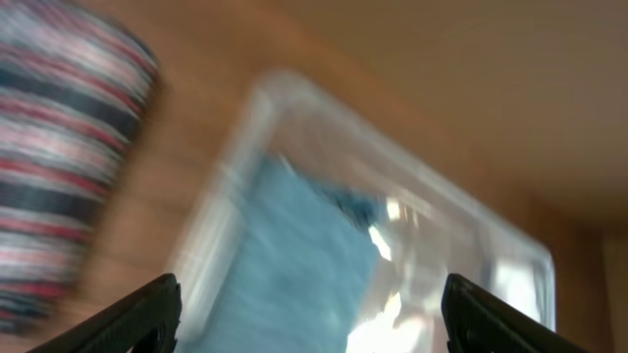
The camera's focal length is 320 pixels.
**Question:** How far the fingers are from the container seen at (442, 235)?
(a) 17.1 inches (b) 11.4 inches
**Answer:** a

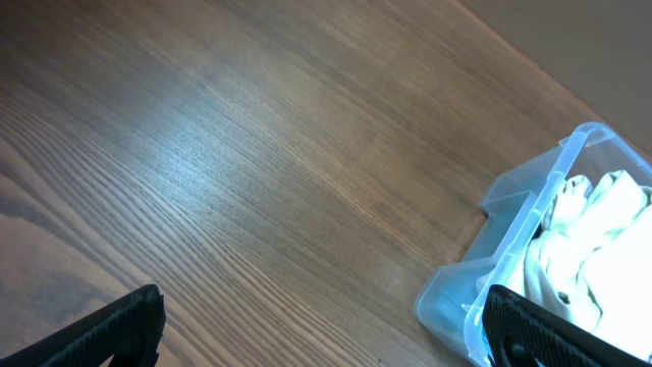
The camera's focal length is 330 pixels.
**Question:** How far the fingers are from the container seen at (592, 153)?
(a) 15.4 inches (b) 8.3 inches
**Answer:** a

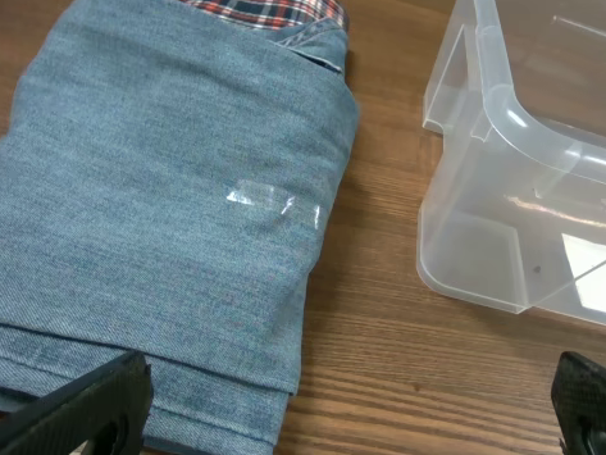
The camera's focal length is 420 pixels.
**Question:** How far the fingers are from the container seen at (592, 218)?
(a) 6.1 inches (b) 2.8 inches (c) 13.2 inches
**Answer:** a

